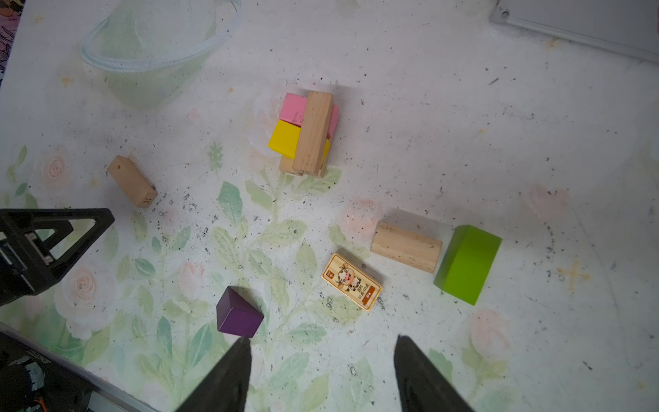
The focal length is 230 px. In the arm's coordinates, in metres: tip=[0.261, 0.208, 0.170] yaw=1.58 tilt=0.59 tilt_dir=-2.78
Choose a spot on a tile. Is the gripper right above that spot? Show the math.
Tile: at (351, 282)
Going straight down, the gripper lands at: (353, 282)
Offset right in the image ≈ -0.002 m
Offset up in the image ≈ 0.001 m
Image right, in the arm's axes = (cos(yaw), sin(yaw)) = (cos(1.58), sin(1.58)) = (-0.009, 1.000)
Image up, in the arm's axes = (-sin(yaw), cos(yaw)) = (-1.000, -0.009)
Move = offset right × image right + offset up × image up = -0.002 × (-0.009, 1.000) + 0.001 × (-1.000, -0.009) = (-0.001, -0.002) m
New position = tip + move = (0.261, 0.208) + (-0.001, -0.002) = (0.260, 0.206) m
Distance to move = √((-0.001)² + (-0.002)²) = 0.002 m
Lined up (within 0.02 m)? 0.002 < 0.02, so yes
